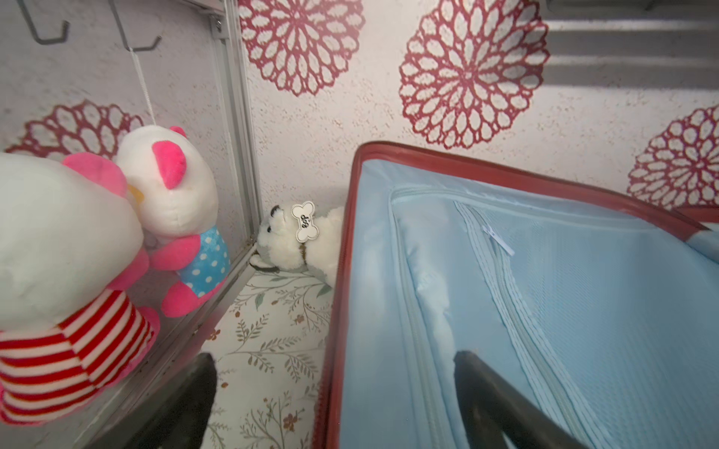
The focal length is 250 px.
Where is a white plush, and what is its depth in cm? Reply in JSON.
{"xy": [71, 232], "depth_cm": 15.9}
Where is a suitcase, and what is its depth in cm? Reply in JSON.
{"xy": [530, 270], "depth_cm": 17.4}
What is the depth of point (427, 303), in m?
0.142
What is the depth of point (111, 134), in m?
0.262
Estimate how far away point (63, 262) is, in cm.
15.8
